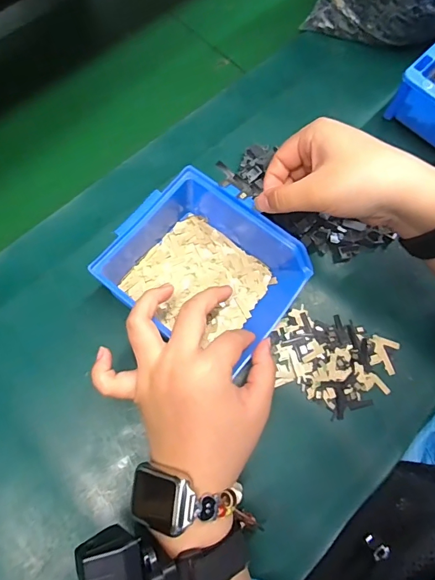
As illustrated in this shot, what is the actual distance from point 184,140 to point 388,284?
0.788 feet

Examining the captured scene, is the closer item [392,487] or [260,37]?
[392,487]

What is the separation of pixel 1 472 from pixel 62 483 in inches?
1.85

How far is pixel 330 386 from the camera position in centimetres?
34.9

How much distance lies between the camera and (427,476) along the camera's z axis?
382 millimetres

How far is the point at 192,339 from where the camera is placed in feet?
0.903

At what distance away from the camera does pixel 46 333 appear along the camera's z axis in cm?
34.6

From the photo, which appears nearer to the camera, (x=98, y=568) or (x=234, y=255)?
(x=98, y=568)

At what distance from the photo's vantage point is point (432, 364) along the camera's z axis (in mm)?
360

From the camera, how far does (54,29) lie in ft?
2.101

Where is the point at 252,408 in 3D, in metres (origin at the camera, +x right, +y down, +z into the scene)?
(0.023, 0.077, 0.274)

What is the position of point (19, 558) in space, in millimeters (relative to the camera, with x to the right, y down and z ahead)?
(-141, 191, 302)

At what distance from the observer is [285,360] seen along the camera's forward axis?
1.161ft

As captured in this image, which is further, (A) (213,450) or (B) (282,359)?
(B) (282,359)

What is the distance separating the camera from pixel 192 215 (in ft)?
1.275

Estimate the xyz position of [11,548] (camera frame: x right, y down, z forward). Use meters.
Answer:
(-0.149, 0.186, 0.304)

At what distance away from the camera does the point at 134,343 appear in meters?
0.276

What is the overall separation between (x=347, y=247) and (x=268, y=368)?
15.4 centimetres

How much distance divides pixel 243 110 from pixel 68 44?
43.1 centimetres

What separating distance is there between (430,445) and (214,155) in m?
0.385

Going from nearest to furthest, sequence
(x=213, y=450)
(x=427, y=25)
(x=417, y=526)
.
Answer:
1. (x=213, y=450)
2. (x=417, y=526)
3. (x=427, y=25)

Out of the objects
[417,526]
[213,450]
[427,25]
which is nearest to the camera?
[213,450]

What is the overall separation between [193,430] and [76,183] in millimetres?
304
